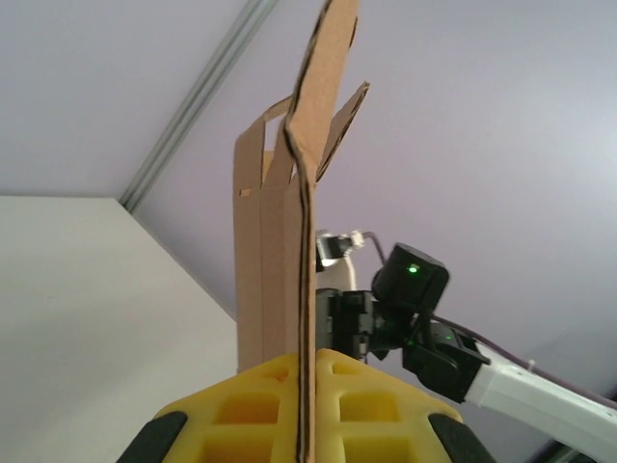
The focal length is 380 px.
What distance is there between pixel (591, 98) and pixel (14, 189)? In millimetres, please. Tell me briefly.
Measured in 3D, the distance from pixel (591, 98) to pixel (14, 189) is 1036 mm.
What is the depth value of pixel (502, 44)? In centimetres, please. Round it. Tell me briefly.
From where the picture was taken, pixel (502, 44) is about 70 cm away.
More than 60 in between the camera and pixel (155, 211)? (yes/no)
No.
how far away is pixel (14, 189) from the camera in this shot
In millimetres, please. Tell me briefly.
The distance from the camera to pixel (14, 189) is 647 mm.
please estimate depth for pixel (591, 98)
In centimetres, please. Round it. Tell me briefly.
In this image, the depth of pixel (591, 98) is roughly 68 cm.
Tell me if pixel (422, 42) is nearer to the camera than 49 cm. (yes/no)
No.
